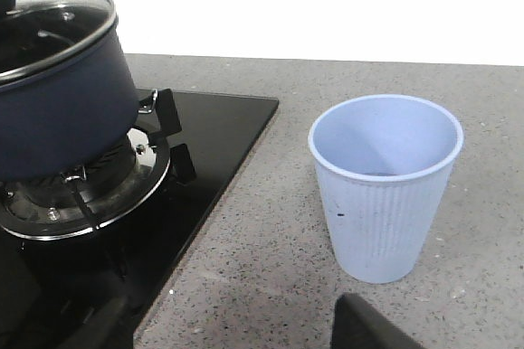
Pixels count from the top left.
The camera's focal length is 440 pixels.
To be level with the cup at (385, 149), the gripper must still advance 19.0 centimetres.
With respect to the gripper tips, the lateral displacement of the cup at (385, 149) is 10.1 centimetres to the right.
